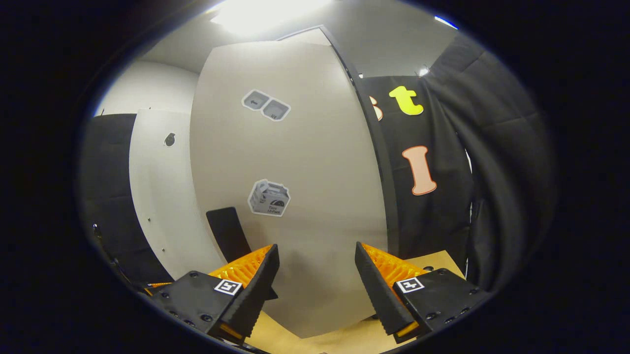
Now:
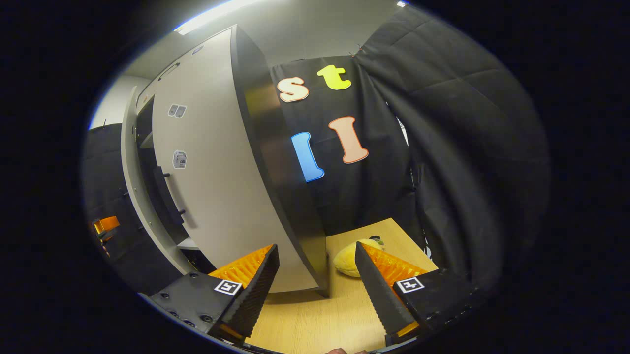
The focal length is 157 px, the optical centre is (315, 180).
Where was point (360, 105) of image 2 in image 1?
[431, 135]
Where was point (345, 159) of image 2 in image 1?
[414, 191]
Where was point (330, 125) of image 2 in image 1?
[404, 153]
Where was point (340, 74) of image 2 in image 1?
[412, 98]
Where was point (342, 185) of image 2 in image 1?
[406, 215]
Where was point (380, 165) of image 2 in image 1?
[443, 199]
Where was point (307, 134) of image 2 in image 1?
hidden
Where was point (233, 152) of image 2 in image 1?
[363, 197]
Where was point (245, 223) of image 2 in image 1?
[350, 270]
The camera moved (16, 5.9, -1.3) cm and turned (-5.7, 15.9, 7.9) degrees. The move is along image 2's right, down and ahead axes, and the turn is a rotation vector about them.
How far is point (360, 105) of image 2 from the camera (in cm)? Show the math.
Same point in image 1: (431, 135)
Lens distortion: too large to triangulate
Estimated depth: about 89.6 cm
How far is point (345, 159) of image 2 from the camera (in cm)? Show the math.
Same point in image 1: (414, 191)
Lens distortion: too large to triangulate
Estimated depth: about 92.6 cm
